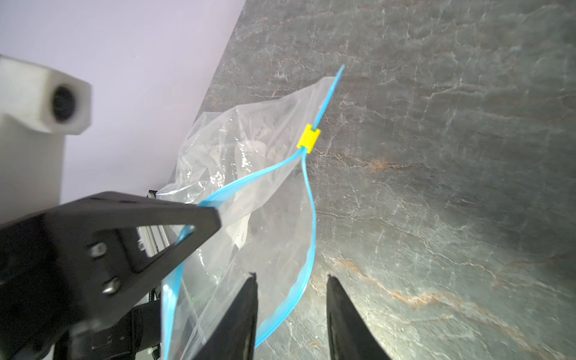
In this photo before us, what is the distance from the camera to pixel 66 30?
0.35m

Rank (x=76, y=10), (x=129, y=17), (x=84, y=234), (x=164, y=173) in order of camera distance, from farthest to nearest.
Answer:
(x=164, y=173)
(x=129, y=17)
(x=76, y=10)
(x=84, y=234)

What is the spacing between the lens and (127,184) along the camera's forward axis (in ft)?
1.69

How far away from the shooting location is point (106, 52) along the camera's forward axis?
38.7cm

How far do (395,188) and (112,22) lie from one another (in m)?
0.55

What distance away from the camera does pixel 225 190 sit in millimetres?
140

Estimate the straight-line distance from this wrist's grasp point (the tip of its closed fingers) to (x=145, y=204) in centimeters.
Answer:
10.0

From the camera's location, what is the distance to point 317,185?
0.803ft

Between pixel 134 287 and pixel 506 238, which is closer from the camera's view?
pixel 134 287

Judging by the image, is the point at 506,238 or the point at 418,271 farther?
the point at 418,271

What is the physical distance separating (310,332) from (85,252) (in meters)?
0.21

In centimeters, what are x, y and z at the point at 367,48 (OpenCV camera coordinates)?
(8.9, -13.7, 23.7)

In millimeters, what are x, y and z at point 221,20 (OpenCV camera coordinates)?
(-165, -338, 477)

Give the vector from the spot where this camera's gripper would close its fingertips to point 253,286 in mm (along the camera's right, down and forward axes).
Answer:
(-15, -6, -10)

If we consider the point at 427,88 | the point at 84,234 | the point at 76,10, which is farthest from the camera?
the point at 76,10

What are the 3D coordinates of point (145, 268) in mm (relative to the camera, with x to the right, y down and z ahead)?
(-93, 58, 130)

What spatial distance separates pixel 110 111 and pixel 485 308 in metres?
0.64

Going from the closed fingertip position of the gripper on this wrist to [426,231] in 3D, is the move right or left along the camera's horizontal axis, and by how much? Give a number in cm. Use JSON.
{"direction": "right", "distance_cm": 11.7}

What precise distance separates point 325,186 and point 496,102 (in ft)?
0.53

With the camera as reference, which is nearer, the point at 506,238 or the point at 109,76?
the point at 506,238

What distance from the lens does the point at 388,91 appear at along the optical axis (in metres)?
0.21

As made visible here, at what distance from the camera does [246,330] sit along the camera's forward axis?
71 mm

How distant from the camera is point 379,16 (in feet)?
0.77

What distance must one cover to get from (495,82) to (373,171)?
114mm

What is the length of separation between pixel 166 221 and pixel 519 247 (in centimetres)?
23.6

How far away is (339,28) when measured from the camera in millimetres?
266

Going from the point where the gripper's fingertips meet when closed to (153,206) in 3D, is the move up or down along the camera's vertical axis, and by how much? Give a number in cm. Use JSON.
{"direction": "up", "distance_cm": 3.1}
